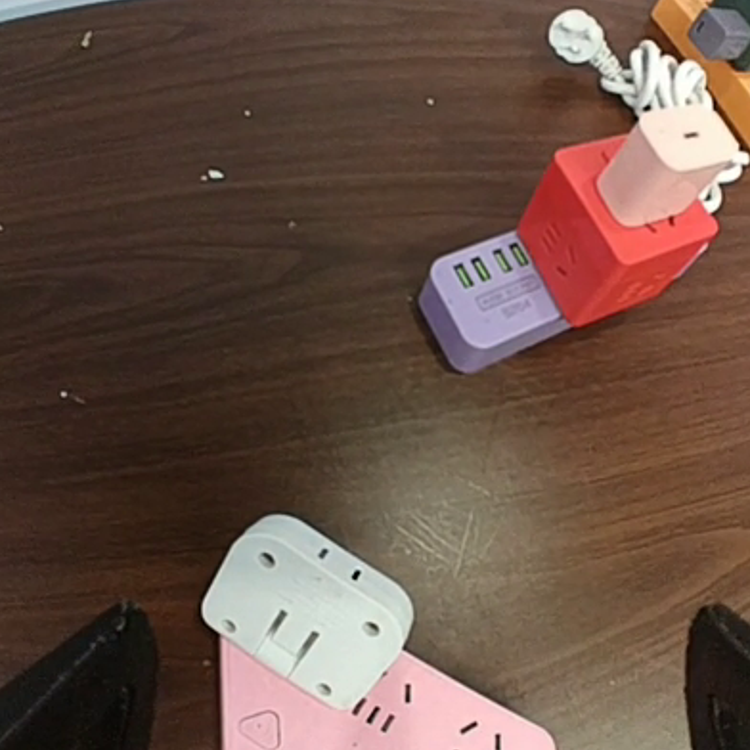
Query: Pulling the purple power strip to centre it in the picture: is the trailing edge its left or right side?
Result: right
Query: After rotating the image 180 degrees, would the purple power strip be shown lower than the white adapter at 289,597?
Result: yes
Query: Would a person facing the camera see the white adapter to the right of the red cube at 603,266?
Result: yes
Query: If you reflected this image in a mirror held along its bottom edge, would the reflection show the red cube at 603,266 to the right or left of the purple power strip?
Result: right
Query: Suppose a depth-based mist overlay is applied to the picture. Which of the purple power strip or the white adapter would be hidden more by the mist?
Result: the purple power strip
